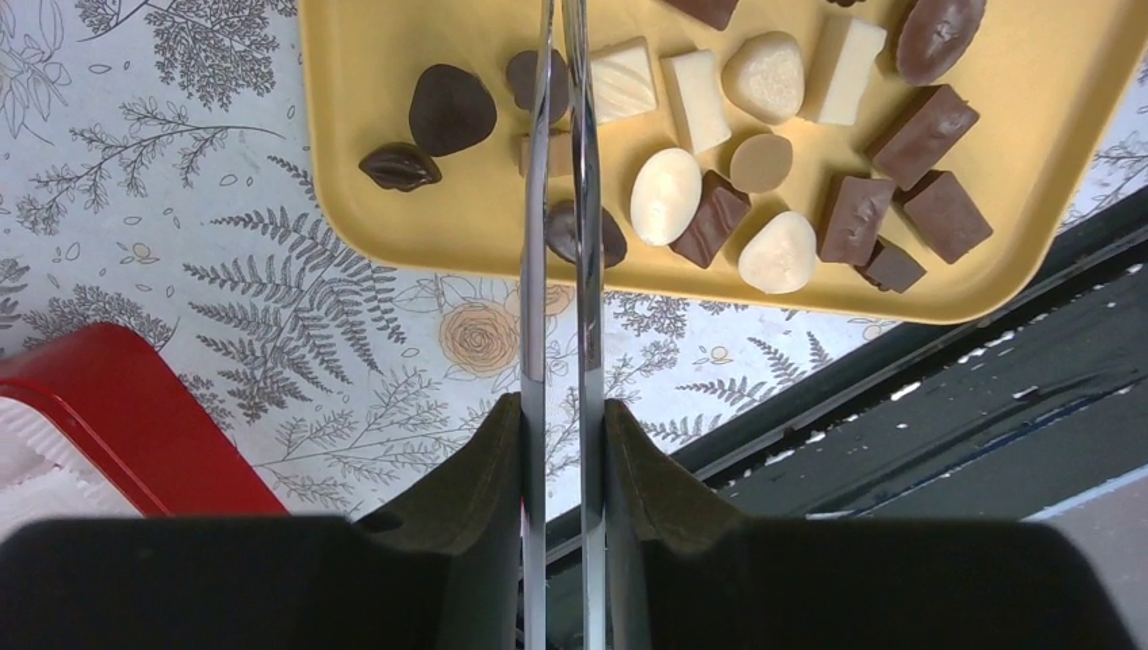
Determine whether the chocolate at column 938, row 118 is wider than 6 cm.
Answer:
no
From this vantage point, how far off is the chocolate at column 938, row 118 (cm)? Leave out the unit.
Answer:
21.6
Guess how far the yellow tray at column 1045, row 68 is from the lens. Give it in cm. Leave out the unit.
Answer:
22.2
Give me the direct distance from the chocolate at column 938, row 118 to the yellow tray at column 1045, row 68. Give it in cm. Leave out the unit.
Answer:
5.0
